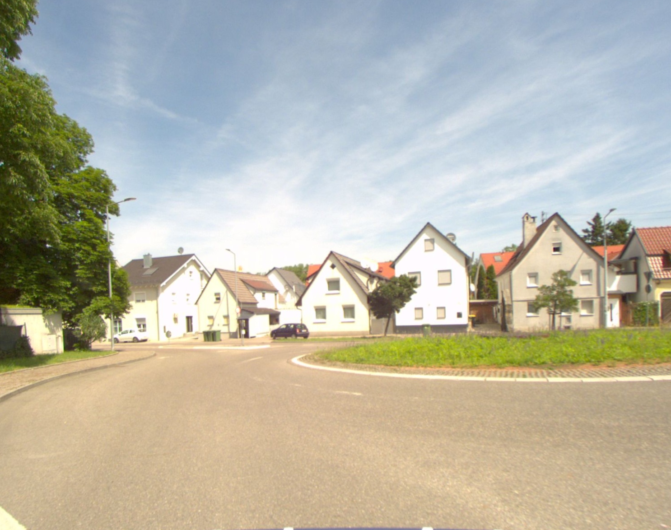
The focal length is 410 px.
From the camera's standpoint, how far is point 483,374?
870cm

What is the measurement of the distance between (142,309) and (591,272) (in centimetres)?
4099

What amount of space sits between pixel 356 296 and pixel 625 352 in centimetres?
2708

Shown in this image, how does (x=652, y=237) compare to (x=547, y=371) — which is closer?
(x=547, y=371)

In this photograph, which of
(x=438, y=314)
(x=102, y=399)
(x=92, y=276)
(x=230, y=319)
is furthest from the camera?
(x=230, y=319)

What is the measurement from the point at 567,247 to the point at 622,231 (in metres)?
59.7

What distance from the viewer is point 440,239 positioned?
1388 inches

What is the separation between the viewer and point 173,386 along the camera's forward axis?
9.95 metres

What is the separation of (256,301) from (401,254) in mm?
15808

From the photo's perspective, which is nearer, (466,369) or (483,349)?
(466,369)

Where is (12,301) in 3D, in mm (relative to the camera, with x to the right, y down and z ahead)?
(-17652, 1894, 20497)

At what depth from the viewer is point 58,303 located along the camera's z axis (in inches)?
773

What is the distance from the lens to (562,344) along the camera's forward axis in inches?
473

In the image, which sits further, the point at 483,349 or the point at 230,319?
the point at 230,319

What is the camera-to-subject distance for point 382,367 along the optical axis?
35.1ft

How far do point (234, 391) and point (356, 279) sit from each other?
28.0m

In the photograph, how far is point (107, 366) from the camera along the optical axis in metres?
15.0

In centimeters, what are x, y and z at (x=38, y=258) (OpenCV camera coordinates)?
(-1555, -42, 2009)

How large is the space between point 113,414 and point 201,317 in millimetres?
35536

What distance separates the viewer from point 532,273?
110ft

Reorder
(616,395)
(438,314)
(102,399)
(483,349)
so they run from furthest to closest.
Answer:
(438,314)
(483,349)
(102,399)
(616,395)

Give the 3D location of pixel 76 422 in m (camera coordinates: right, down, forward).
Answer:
(-4.62, 2.77, 6.54)

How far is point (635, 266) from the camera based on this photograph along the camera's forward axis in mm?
35616
